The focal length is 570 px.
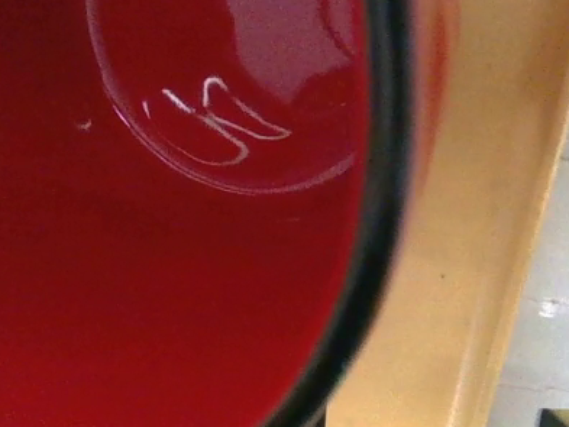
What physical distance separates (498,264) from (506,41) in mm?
45

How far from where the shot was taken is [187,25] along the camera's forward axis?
0.375ft

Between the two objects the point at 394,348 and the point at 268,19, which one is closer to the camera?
the point at 268,19

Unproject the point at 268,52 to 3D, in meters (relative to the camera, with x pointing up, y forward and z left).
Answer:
(0.032, 0.113, 0.003)

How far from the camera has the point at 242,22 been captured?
0.112 metres

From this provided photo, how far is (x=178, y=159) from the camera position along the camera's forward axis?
0.392ft

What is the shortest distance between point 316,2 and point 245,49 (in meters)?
0.017

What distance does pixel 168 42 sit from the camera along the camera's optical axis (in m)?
0.116

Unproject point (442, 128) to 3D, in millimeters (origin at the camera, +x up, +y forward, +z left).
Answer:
(17, 113, -32)

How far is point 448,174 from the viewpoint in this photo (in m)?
0.117

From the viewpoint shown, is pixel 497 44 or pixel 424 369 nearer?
pixel 497 44

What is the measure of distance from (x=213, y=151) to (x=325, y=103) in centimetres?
2.5

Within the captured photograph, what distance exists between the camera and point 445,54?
108 mm

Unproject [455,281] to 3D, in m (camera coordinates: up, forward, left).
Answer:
(-0.015, 0.124, -0.038)

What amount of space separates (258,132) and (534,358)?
82 mm

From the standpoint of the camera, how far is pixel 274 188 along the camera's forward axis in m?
0.118

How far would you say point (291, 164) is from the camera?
0.118 meters

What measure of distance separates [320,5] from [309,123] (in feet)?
0.074

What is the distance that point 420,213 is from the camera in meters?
0.122

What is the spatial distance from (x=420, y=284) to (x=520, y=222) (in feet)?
0.088
